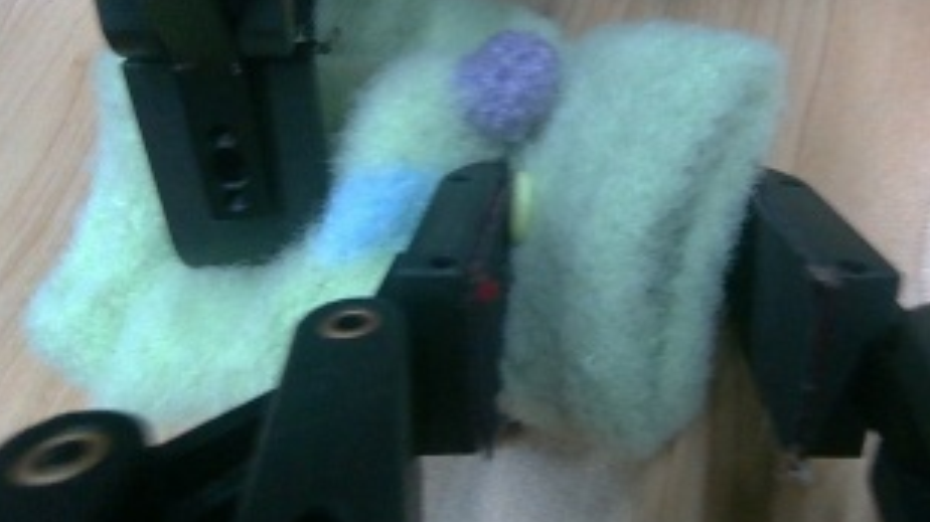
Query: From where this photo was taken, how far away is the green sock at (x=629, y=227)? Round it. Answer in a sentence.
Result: The depth is 8 centimetres.
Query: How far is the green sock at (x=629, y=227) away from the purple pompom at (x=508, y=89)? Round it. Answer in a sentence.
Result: They're about 3 centimetres apart.
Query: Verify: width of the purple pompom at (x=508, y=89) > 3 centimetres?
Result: no
